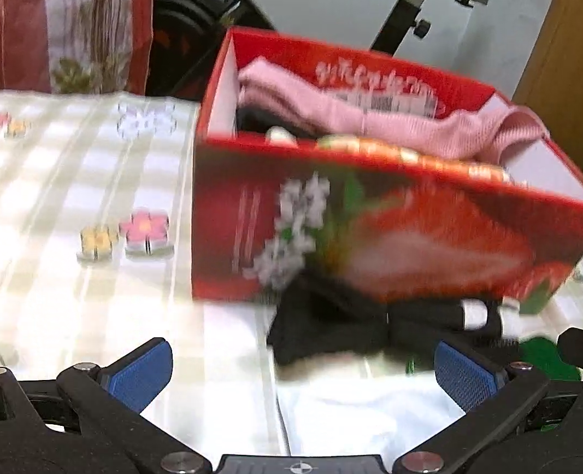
[request] The red strawberry-print box at (392, 229) vs the pink cloth at (419, 126): is the first one nearer the camera?
[reply] Yes
[request] Compute the depth of the white cloth at (363, 411) in camera coordinates.
[reply] The camera is 0.238m from the white cloth at (363, 411).
[request] does point (276, 346) exceed 0.5m in distance from the camera
[reply] No
[request] distance from camera to point (322, 329)?
[reply] Looks like 0.258m.
[request] does point (139, 135) sit closer to the lens than point (290, 149) does
[reply] No
[request] Judging by depth only, is point (123, 273) nearer to the viewer than point (318, 0)?
[reply] Yes
[request] More than 2m between the camera and point (194, 57)?
[reply] No
